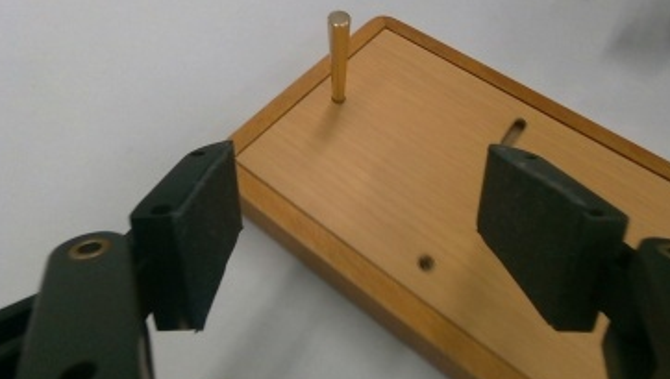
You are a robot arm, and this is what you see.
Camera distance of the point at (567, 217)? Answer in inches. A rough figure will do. about 3 inches
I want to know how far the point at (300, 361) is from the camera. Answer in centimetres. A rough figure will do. about 13 centimetres
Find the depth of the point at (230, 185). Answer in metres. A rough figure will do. about 0.10 metres
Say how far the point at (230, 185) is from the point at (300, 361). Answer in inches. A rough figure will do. about 3 inches
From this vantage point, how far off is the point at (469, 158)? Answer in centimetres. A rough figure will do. about 16 centimetres
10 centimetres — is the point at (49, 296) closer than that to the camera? yes
